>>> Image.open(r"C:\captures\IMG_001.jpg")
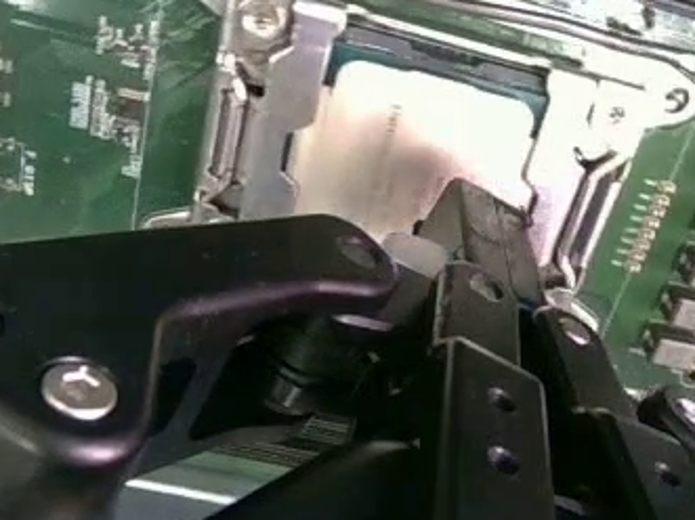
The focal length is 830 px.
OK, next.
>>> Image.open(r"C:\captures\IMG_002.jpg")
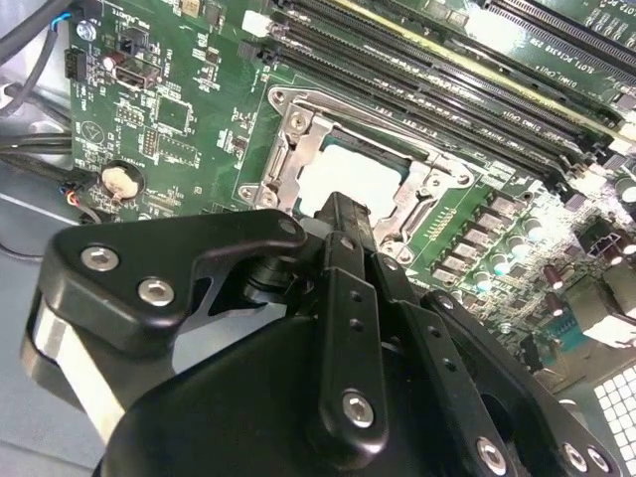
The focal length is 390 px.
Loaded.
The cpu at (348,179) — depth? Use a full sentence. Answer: Measured from the camera, the cpu at (348,179) is 0.190 metres away.
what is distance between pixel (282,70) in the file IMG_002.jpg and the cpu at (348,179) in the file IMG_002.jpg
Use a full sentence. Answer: A string stretched from pixel (282,70) in the file IMG_002.jpg to the cpu at (348,179) in the file IMG_002.jpg would measure 0.058 metres.
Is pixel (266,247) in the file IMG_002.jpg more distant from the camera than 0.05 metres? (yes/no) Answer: yes
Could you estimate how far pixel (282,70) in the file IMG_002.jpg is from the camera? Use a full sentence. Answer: The range from the camera to pixel (282,70) in the file IMG_002.jpg is 0.171 metres.
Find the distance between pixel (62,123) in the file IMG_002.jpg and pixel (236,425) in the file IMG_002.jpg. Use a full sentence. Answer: The distance from pixel (62,123) in the file IMG_002.jpg to pixel (236,425) in the file IMG_002.jpg is 0.227 metres.
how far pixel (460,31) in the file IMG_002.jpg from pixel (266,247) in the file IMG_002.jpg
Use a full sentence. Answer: The actual distance between pixel (460,31) in the file IMG_002.jpg and pixel (266,247) in the file IMG_002.jpg is close to 0.119 metres.
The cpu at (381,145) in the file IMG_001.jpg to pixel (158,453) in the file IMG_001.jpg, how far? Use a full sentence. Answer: Measured in 3D, the distance from the cpu at (381,145) in the file IMG_001.jpg to pixel (158,453) in the file IMG_001.jpg is 0.086 metres.
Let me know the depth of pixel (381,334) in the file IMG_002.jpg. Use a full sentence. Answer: Pixel (381,334) in the file IMG_002.jpg is at a depth of 0.103 metres.
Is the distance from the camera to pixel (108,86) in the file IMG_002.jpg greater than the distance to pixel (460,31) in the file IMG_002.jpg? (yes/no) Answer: yes
